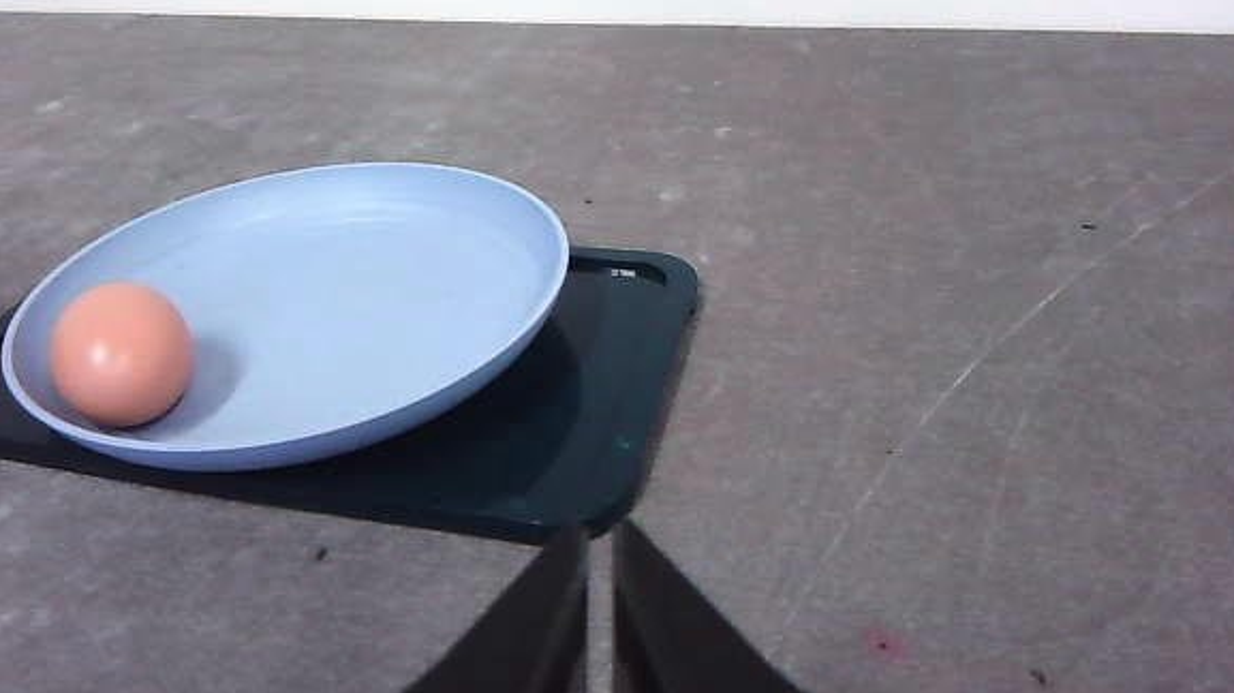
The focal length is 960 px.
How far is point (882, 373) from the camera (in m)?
0.349
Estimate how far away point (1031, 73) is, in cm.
59.9
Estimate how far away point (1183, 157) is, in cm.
49.1
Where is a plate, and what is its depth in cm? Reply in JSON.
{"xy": [351, 298], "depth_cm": 38.5}
